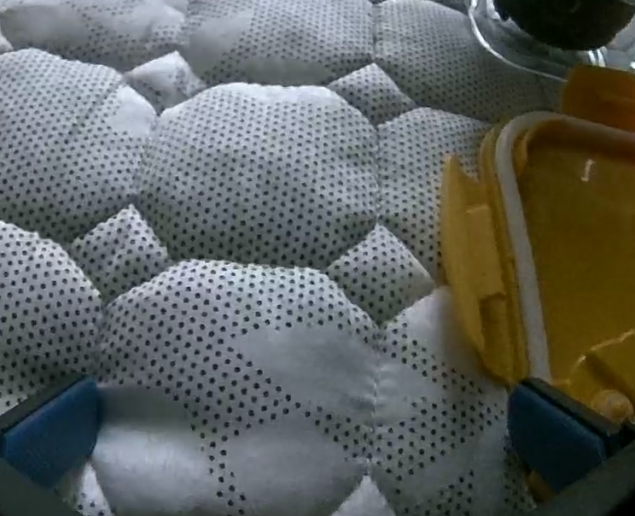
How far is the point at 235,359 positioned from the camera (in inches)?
5.78

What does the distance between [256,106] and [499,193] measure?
79mm

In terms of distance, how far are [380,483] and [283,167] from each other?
3.57 inches

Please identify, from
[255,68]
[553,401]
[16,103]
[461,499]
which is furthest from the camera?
[255,68]

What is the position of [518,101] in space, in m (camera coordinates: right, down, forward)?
(0.075, -0.058, 0.226)

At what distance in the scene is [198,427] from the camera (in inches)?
5.41

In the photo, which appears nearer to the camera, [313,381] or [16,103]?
[313,381]

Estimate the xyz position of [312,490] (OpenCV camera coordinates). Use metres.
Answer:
(-0.001, 0.052, 0.137)

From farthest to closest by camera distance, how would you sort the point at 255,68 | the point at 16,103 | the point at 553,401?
the point at 255,68
the point at 16,103
the point at 553,401

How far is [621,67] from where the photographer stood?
0.769 ft

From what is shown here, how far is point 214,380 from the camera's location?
143 mm

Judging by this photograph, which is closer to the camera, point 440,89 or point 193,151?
point 193,151

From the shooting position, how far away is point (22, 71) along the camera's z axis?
0.602 ft

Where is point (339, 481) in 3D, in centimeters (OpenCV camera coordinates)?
(0.5, 5.1, 13.9)

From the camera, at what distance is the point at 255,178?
0.178m

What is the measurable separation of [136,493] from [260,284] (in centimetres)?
6.0

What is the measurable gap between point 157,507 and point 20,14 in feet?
0.566

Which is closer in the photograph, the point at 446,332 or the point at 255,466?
the point at 255,466

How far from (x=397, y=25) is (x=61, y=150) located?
0.443 feet

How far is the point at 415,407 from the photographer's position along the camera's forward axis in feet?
0.491

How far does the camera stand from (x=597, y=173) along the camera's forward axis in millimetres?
208

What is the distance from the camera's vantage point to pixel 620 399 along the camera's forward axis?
15.5 cm
